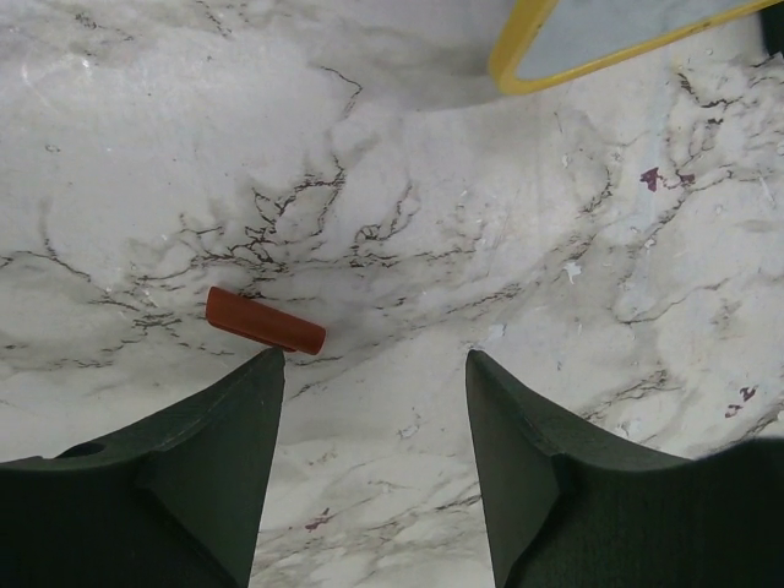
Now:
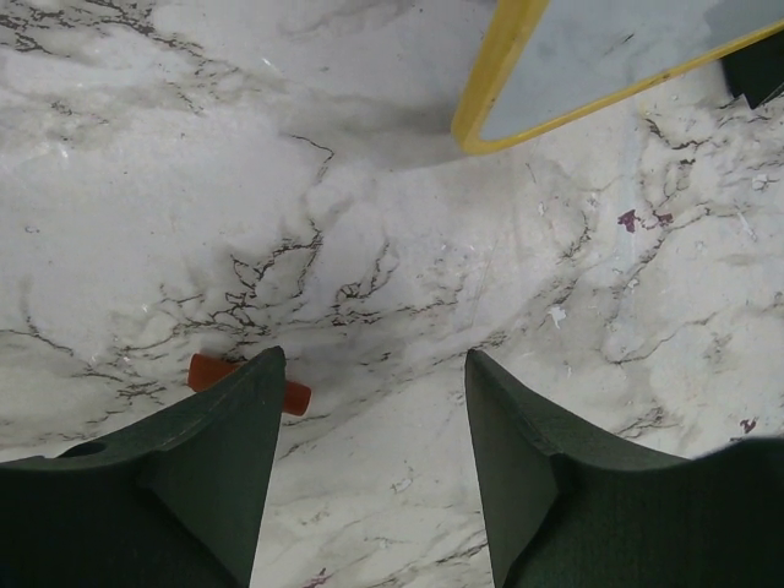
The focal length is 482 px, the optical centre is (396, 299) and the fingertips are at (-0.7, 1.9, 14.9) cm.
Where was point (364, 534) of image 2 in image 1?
[369, 477]
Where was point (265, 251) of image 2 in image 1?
[287, 186]
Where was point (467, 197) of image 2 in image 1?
[492, 143]
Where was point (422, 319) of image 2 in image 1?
[438, 265]
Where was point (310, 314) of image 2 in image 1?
[329, 253]
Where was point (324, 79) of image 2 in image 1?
[355, 8]
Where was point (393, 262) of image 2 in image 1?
[414, 206]
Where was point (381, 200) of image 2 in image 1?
[406, 140]
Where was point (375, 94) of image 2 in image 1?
[407, 29]
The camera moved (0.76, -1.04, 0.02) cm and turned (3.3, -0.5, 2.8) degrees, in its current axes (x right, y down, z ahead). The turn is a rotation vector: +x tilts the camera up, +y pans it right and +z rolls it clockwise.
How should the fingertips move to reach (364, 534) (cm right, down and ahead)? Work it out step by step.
In image 1: (369, 477)
Lens distortion: small
Without the rotation = (369, 477) rotated by (-3.3, 0.5, -2.8) degrees = (382, 510)
Shift in y = 510 − 534 = -24 px
Pixels from centre = 510 − 299 = 211 px
Depth = (focal length × move down − pixels from centre × move ahead) ÷ shift = (482 × (-1.04) − 211 × 0.02) ÷ (-24) = (-501.28 − 4.22) ÷ (-24) = -505.5 ÷ (-24) = 21.1 cm
Right of the camera = (x − centre x) × depth ÷ focal length = (364 − 396) × 21.1 ÷ 482 = -1.4 cm
Down from the camera = (y − centre y) × depth ÷ focal length = (534 − 299) × 21.1 ÷ 482 = 10.3 cm
Offset = (right, down, depth) − fingertips = (-1.4, 10.3, 21.1) − (-0.7, 1.9, 14.9) = (-0.7, 8.4, 6.2) cm
Between the fingers? no
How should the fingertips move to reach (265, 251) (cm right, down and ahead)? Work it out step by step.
In image 1: (287, 186)
Lens distortion: small
Without the rotation = (287, 186) rotated by (-3.3, 0.5, -2.8) degrees = (288, 220)
Shift in y = 220 − 251 = -31 px
Pixels from centre = 220 − 299 = -79 px
Depth = (focal length × move down − pixels from centre × move ahead) ÷ shift = (482 × (-1.04) − (-79) × 0.02) ÷ (-31) = (-501.28 − (-1.58)) ÷ (-31) = -499.7 ÷ (-31) = 16.1 cm
Right of the camera = (x − centre x) × depth ÷ focal length = (265 − 396) × 16.1 ÷ 482 = -4.4 cm
Down from the camera = (y − centre y) × depth ÷ focal length = (251 − 299) × 16.1 ÷ 482 = -1.6 cm
Offset = (right, down, depth) − fingertips = (-4.4, -1.6, 16.1) − (-0.7, 1.9, 14.9) = (-3.7, -3.5, 1.2) cm
Between the fingers? no
